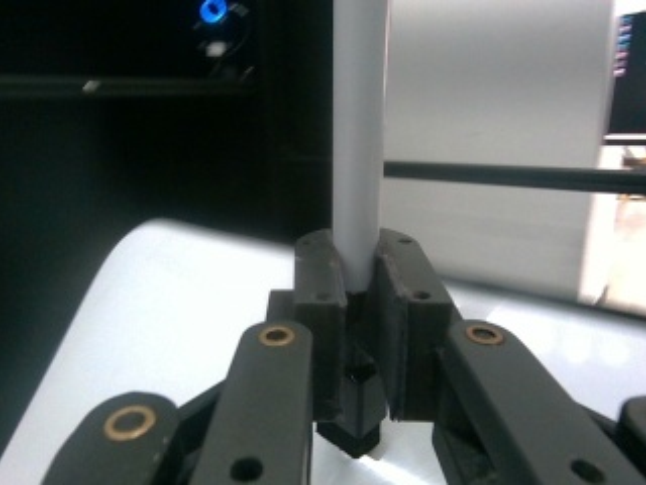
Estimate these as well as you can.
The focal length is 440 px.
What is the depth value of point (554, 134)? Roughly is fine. 133 cm from the camera.
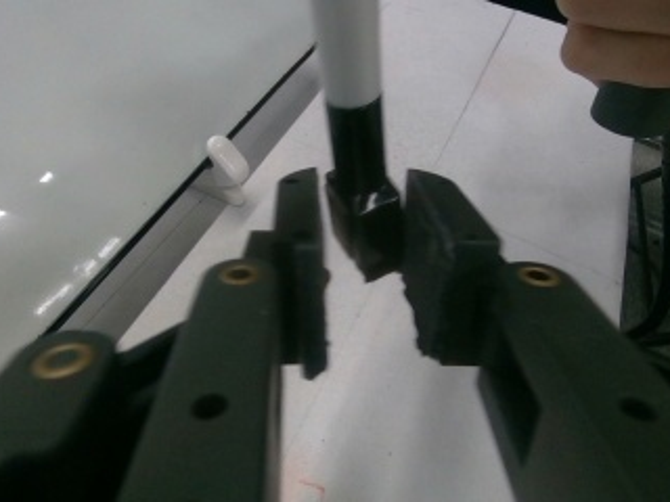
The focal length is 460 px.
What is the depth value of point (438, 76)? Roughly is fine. 32 cm from the camera.
